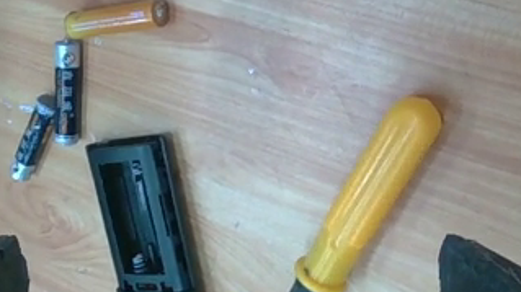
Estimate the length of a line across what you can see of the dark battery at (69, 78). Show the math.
Actual span ≈ 4.3 cm
Edges: (69, 38), (69, 144)
Span in the image = 144 - 38 = 106 px
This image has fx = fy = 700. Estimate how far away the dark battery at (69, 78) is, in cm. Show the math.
Distance from the camera = focal length × actual span / span in the image = 700 × 4.3 / 106 = 28.4 cm
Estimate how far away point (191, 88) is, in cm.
26.0
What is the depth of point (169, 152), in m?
0.273
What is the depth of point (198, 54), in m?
0.254
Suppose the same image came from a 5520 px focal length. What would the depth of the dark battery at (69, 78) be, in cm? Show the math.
Distance from the camera = focal length × actual span / span in the image = 5520 × 4.3 / 106 = 223.9 cm
